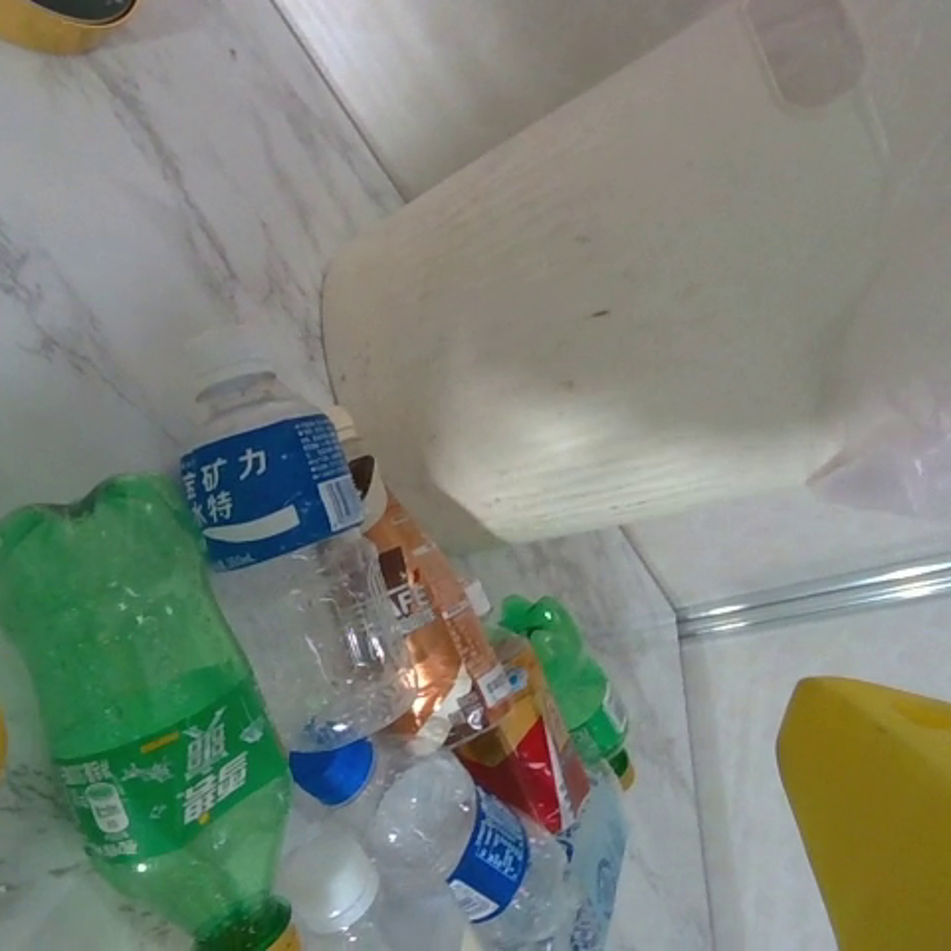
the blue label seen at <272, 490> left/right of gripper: left
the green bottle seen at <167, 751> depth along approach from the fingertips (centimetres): 7.2
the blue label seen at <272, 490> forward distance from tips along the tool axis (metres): 0.169
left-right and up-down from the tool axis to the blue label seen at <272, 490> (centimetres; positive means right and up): -4.3, -6.9
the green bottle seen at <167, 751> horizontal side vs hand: left
